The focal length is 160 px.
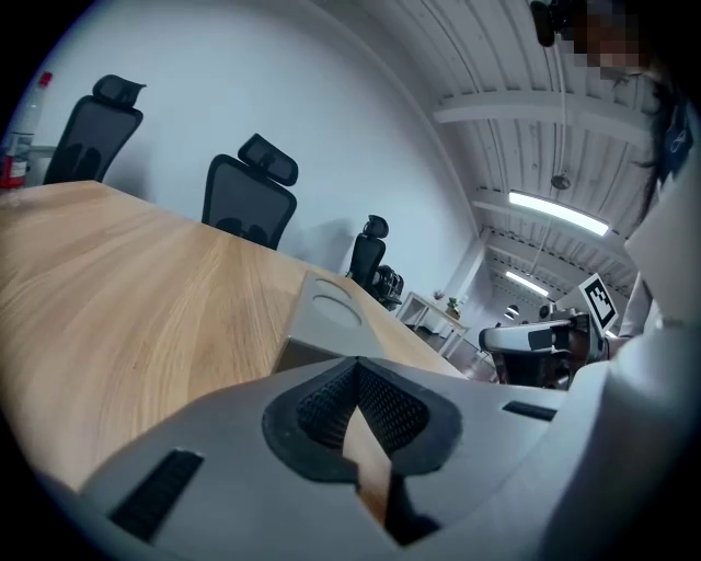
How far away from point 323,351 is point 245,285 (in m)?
0.237

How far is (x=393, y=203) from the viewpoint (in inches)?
69.65

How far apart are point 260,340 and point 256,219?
2.668 feet

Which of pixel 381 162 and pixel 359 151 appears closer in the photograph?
pixel 359 151

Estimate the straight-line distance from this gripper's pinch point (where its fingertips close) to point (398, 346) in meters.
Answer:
0.325

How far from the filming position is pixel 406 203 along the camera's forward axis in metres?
1.864

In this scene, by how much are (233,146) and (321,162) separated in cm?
69.6

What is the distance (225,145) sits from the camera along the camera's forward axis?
2.612 feet

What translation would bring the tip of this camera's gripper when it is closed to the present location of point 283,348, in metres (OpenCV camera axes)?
(-0.071, 0.010, 0.027)

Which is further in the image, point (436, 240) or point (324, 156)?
point (436, 240)

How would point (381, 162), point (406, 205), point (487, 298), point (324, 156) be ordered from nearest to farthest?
point (324, 156) < point (381, 162) < point (406, 205) < point (487, 298)

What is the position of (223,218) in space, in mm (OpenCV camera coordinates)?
(-607, -285, 639)

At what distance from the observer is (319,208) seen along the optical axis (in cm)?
139.4

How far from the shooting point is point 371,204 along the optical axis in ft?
5.375

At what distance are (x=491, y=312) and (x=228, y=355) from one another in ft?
21.026

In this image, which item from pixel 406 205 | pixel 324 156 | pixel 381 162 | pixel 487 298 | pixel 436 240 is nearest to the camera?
pixel 324 156

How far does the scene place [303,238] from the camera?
1438 millimetres

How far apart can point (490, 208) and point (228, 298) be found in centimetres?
355.5

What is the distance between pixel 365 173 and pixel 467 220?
2.539m

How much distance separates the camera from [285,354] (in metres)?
0.138

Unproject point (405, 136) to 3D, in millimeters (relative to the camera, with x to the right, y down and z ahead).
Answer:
(578, -1557, 1429)

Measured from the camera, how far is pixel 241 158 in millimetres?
594

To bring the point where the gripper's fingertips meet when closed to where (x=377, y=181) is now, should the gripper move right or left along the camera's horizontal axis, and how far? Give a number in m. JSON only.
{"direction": "right", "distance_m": 0.244}

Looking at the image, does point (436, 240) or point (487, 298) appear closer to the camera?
point (436, 240)

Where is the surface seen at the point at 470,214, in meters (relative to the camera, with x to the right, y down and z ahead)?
(2.261, -1.244, 2.671)

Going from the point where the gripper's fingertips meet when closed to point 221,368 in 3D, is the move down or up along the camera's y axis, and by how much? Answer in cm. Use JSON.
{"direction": "down", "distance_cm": 3.7}

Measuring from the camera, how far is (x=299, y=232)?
4.579 feet
